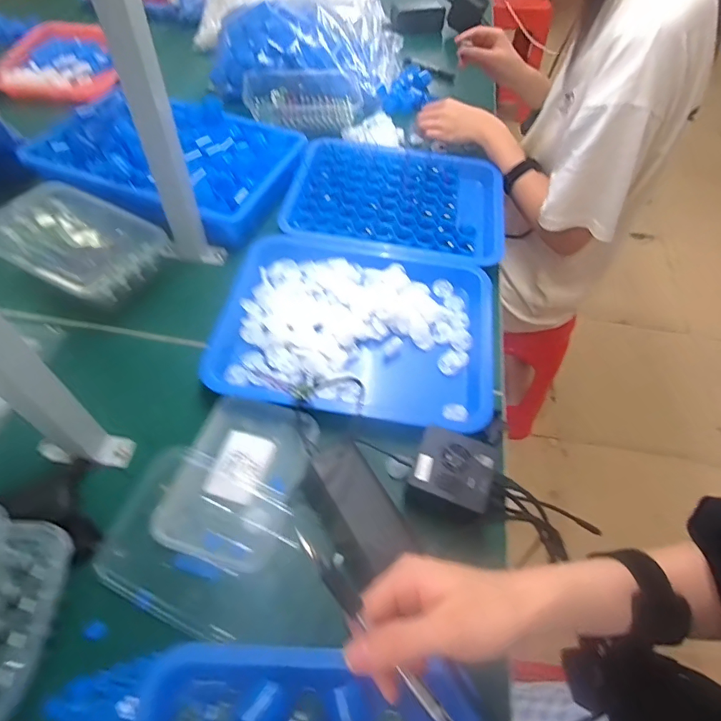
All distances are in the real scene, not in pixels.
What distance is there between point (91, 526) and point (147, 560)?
69 millimetres

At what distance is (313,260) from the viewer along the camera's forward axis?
644 millimetres

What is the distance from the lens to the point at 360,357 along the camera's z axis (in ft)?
1.879

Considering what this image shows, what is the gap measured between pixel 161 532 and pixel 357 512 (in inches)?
7.49

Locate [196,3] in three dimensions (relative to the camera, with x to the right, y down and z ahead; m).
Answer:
(-0.393, -0.854, 1.100)

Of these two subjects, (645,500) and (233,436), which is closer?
(233,436)

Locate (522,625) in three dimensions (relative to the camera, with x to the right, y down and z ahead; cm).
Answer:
(9.0, 14.8, 25.6)

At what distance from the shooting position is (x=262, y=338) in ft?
1.866

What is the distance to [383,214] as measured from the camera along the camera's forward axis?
69.3 cm

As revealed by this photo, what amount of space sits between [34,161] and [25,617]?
0.617 metres

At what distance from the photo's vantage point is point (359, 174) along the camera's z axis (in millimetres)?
750

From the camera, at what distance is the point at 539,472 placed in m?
1.282

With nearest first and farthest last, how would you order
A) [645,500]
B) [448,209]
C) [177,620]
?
[177,620], [448,209], [645,500]

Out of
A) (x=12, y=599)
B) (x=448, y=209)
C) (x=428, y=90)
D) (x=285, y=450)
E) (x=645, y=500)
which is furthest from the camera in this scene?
(x=645, y=500)

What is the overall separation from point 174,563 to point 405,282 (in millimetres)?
424

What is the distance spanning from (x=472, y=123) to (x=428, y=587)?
74.3cm

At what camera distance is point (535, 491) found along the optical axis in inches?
48.85

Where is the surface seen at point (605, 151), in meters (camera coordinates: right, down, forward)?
(0.325, -0.276, 0.610)

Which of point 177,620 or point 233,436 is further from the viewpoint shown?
point 233,436

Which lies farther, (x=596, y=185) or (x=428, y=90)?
(x=428, y=90)

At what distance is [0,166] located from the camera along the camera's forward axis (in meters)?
0.684

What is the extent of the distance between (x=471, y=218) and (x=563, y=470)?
3.027 ft

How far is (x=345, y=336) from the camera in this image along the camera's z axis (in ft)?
1.884
